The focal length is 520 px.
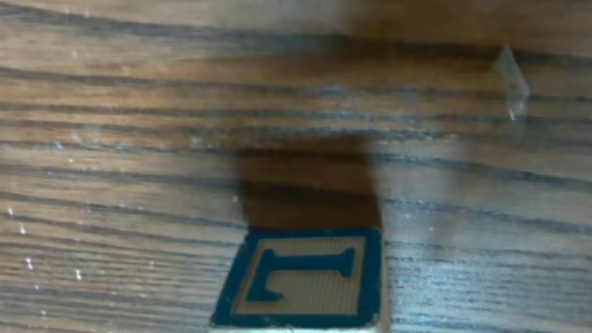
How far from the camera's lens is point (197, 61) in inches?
3.87

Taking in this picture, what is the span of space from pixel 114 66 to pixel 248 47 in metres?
0.03

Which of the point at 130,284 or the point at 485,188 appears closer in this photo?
the point at 485,188

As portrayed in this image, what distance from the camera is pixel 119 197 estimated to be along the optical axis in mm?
115

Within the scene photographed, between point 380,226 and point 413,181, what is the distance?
1.2cm

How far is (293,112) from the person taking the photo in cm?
9.9

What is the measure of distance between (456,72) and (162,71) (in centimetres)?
5.4

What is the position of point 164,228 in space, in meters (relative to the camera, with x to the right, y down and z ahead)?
(-0.030, 0.014, 0.117)

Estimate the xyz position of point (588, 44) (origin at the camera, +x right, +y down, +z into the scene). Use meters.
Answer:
(0.048, -0.020, 0.085)

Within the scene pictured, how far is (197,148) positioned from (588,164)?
7.5 centimetres

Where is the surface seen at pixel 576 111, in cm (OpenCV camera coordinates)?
(4.9, -1.0, 9.0)

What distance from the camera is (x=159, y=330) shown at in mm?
132

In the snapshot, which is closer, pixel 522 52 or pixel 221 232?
pixel 522 52

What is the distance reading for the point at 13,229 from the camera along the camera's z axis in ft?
0.41

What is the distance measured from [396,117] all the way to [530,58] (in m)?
0.03

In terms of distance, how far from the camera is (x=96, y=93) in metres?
0.10

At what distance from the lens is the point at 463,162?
9.8 cm

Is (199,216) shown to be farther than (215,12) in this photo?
Yes

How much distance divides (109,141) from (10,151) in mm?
24

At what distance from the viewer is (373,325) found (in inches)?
3.22

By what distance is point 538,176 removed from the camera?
97 millimetres
